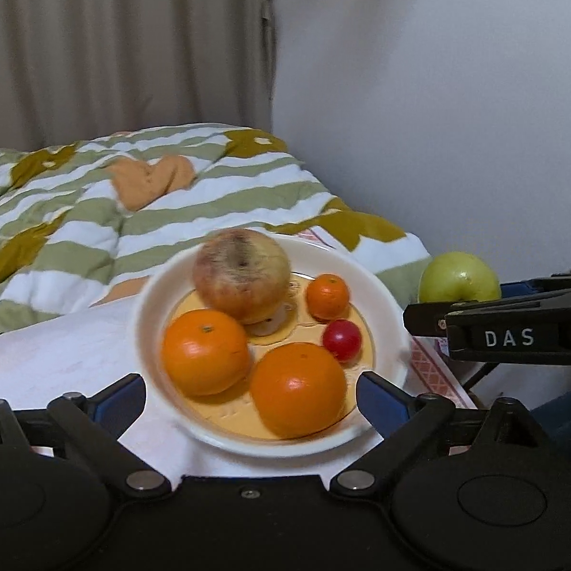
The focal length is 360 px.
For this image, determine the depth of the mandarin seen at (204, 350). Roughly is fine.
21 cm
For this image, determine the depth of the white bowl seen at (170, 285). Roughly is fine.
28 cm
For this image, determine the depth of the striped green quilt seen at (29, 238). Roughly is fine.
61 cm
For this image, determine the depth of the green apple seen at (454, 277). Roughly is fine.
18 cm
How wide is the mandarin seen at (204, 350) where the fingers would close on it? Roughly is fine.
5 cm
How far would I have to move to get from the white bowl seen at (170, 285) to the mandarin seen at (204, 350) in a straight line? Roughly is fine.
9 cm
